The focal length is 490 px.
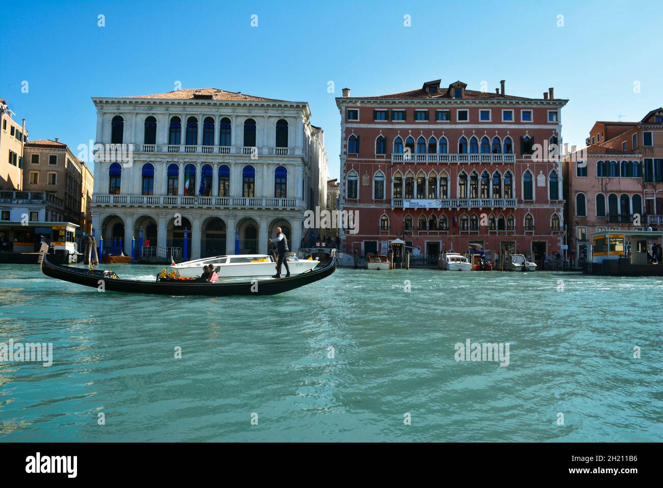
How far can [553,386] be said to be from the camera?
4.67 metres

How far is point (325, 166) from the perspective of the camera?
46812 millimetres

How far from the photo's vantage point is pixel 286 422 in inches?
144

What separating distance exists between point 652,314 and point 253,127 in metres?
25.5

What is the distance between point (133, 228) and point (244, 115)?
31.9 ft

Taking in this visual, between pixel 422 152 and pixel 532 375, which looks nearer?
pixel 532 375

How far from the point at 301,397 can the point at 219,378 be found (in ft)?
3.28

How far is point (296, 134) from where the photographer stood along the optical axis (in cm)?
3064

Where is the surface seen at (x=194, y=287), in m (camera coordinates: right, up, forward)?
(-3.19, -1.01, 11.39)

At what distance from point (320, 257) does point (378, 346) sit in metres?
20.8

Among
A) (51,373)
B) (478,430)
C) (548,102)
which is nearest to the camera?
(478,430)

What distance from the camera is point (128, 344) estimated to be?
6.26 m

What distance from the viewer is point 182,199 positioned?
30016 millimetres

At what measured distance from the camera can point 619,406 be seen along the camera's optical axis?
4.15 m

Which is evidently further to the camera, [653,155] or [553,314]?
[653,155]

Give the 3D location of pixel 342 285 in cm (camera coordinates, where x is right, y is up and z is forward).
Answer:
(37, -134, 1595)

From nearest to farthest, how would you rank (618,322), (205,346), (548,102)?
1. (205,346)
2. (618,322)
3. (548,102)

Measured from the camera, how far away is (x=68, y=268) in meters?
11.8

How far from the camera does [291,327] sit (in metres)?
7.74

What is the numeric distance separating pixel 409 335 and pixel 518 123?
89.4 ft

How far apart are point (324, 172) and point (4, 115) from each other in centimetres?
2505

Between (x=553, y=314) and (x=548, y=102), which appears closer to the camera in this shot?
(x=553, y=314)

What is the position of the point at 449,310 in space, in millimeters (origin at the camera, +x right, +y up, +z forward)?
(2360, -1330, 9789)
